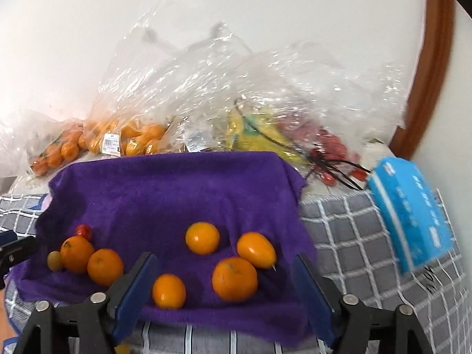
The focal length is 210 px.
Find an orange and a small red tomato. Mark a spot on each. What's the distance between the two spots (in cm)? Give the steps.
Orange: pixel (234, 280), depth ≈ 17.7 cm
Small red tomato: pixel (83, 230), depth ≈ 21.8 cm
Difference in the image plane ≈ 18.6 cm
Depth difference = 21.8 − 17.7 = 4.1 cm
Distance = √(difference in the image plane² + depth difference²) = √(18.6² + 4.1²) = 19.0 cm
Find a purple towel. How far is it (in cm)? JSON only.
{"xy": [139, 204], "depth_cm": 27.0}
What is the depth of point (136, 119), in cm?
32.2
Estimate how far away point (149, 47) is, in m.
0.233
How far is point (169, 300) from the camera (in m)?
0.168
